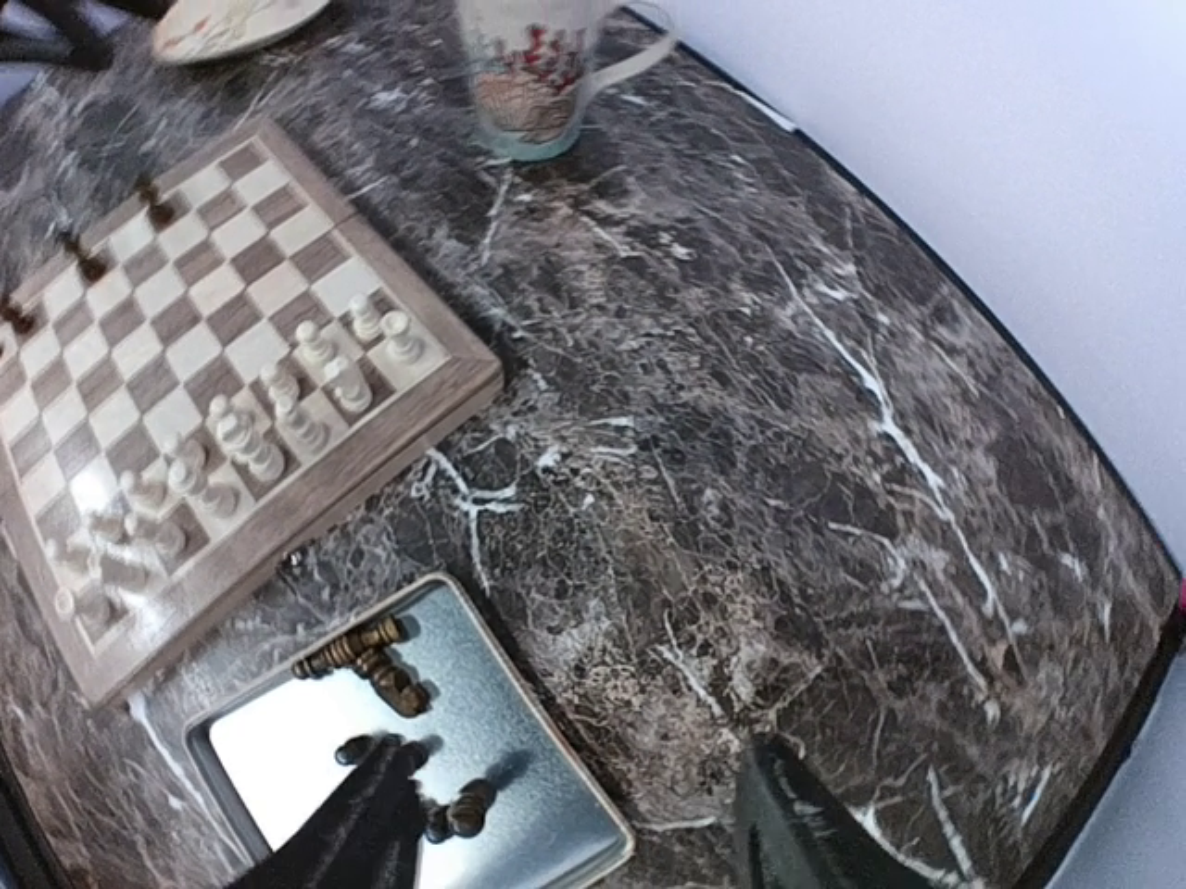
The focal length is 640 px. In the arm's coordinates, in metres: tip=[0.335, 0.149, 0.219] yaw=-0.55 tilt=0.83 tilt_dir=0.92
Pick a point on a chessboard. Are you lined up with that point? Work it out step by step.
Chessboard: pixel (117, 458)
Where the gripper would land, going straight down: (534, 716)
Error right in the image ≈ -0.235 m
Error up in the image ≈ 0.114 m
Image right, in the arm's axes = (cos(yaw), sin(yaw)) = (cos(-0.55), sin(-0.55)) = (0.853, -0.523)
Image up, in the arm's axes = (-sin(yaw), cos(yaw)) = (0.523, 0.853)
Move = error right · image right + error up · image up = -0.235 · (0.853, -0.523) + 0.114 · (0.523, 0.853) = (-0.141, 0.220) m
Goal = tip + move = (0.335, 0.149) + (-0.141, 0.220) = (0.194, 0.369) m
Length of the move = √((-0.141)² + 0.220²) = 0.261 m
Lined up (within 0.02 m)? 0.261 ≥ 0.02, so no
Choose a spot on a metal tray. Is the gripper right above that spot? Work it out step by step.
Metal tray: pixel (262, 749)
Where the gripper would land, going straight down: (534, 716)
Error right in the image ≈ -0.137 m
Error up in the image ≈ -0.028 m
Image right, in the arm's axes = (cos(yaw), sin(yaw)) = (cos(-0.55), sin(-0.55)) = (0.853, -0.523)
Image up, in the arm's axes = (-sin(yaw), cos(yaw)) = (0.523, 0.853)
Move = error right · image right + error up · image up = -0.137 · (0.853, -0.523) + (-0.028) · (0.523, 0.853) = (-0.132, 0.048) m
Goal = tip + move = (0.335, 0.149) + (-0.132, 0.048) = (0.203, 0.197) m
Length of the move = √((-0.132)² + 0.048²) = 0.140 m
Lined up (within 0.02 m)? 0.140 ≥ 0.02, so no
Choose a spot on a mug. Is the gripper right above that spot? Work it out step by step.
Mug: pixel (529, 47)
Where the gripper would land, going straight down: (534, 716)
Error right in the image ≈ -0.017 m
Error up in the image ≈ 0.341 m
Image right, in the arm's axes = (cos(yaw), sin(yaw)) = (cos(-0.55), sin(-0.55)) = (0.853, -0.523)
Image up, in the arm's axes = (-sin(yaw), cos(yaw)) = (0.523, 0.853)
Move = error right · image right + error up · image up = -0.017 · (0.853, -0.523) + 0.341 · (0.523, 0.853) = (0.164, 0.300) m
Goal = tip + move = (0.335, 0.149) + (0.164, 0.300) = (0.499, 0.449) m
Length of the move = √(0.164² + 0.300²) = 0.342 m
Lined up (within 0.02 m)? 0.342 ≥ 0.02, so no
